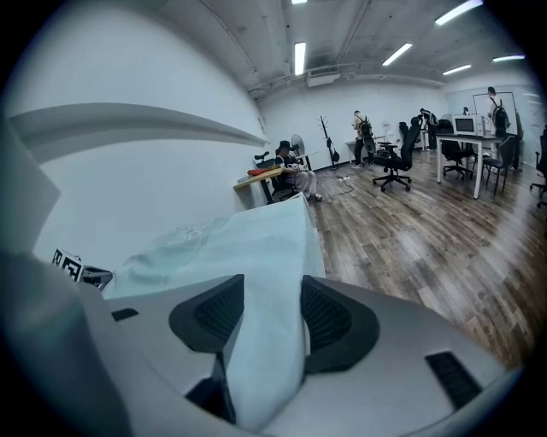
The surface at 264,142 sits 140.6 in from the camera.
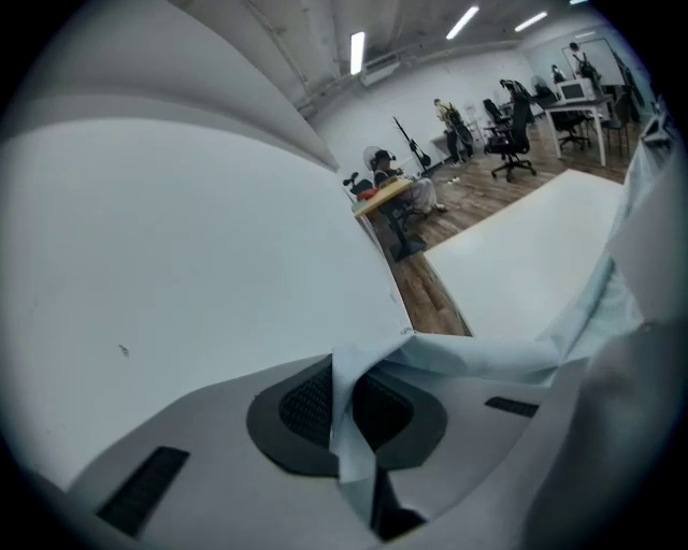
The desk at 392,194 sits 51.8 in from the camera.
